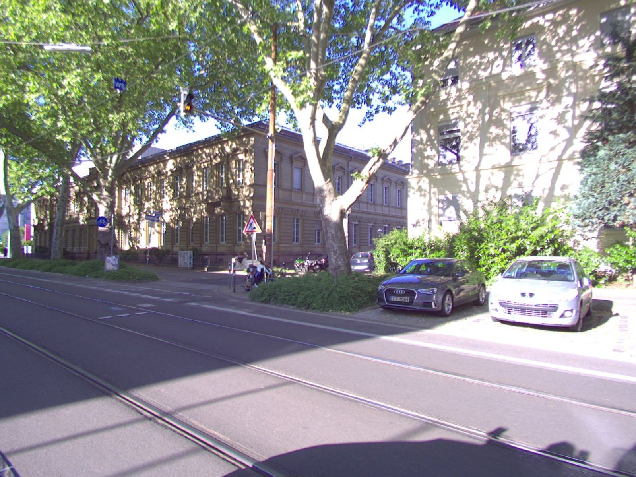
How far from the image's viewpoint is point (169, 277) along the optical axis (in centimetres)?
2293

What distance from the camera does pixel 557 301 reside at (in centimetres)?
809

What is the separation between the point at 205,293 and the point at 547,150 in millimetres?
16284

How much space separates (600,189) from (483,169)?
6.38 metres

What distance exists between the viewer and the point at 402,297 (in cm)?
980

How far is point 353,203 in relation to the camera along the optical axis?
486 inches

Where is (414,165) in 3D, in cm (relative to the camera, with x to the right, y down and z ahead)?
(528, -393, 2248)

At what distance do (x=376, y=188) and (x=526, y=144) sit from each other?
62.0 ft

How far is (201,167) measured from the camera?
3354 cm

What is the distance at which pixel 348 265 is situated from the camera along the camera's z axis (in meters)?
12.5

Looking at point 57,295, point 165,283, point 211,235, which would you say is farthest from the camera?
point 211,235

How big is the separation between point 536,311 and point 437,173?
14.1 metres

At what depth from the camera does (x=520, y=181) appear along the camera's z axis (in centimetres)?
1931

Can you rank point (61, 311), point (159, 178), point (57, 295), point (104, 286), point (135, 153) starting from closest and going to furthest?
point (61, 311) → point (57, 295) → point (104, 286) → point (135, 153) → point (159, 178)

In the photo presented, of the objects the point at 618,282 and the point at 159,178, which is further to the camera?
the point at 159,178

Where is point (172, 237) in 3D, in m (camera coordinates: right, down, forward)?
(-13.99, -0.14, 37.02)

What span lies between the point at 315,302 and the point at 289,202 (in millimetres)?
22058

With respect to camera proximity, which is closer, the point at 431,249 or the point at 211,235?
the point at 431,249

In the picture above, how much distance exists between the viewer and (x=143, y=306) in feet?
34.7

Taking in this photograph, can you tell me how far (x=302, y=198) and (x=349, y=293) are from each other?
2312 centimetres

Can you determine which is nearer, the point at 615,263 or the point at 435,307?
the point at 435,307

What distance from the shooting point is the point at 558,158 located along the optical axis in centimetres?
1835

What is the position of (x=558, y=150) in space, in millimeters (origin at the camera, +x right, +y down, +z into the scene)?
(10668, -3802, 18561)
